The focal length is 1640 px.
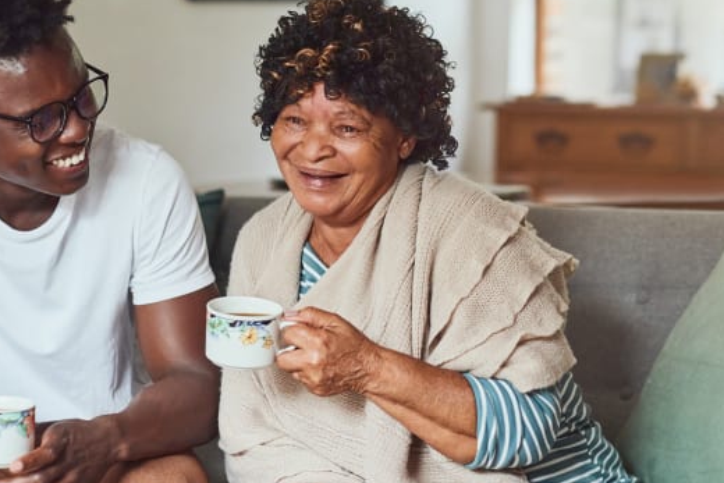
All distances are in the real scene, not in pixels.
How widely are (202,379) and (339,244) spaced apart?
253 mm

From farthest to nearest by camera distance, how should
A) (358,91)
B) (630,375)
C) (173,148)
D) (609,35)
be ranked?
1. (609,35)
2. (173,148)
3. (630,375)
4. (358,91)

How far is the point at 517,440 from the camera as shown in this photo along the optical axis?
6.24ft

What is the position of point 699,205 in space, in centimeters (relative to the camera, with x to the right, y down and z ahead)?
(81, -9, 396)

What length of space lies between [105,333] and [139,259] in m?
0.11

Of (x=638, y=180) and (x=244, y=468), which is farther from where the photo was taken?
(x=638, y=180)

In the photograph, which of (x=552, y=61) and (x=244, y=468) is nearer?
(x=244, y=468)

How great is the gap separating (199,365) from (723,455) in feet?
2.25

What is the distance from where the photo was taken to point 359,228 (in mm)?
2076

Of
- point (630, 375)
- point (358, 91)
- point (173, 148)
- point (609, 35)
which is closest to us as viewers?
point (358, 91)

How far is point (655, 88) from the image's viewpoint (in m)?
5.49

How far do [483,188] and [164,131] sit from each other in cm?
254

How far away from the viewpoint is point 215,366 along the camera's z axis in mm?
2188

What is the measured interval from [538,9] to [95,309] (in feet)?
14.2

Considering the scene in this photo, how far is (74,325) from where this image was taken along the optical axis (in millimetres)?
2145

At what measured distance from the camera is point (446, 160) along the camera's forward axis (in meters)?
2.11

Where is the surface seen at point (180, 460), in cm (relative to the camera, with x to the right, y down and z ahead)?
(-23, 28, 210)

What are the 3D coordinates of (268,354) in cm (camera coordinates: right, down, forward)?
(-10, 12, 180)

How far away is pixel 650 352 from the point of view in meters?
2.43

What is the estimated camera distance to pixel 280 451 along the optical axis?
2.05m

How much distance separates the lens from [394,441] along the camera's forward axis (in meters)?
1.95

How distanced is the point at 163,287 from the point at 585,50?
4.04m

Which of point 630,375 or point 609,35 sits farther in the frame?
point 609,35
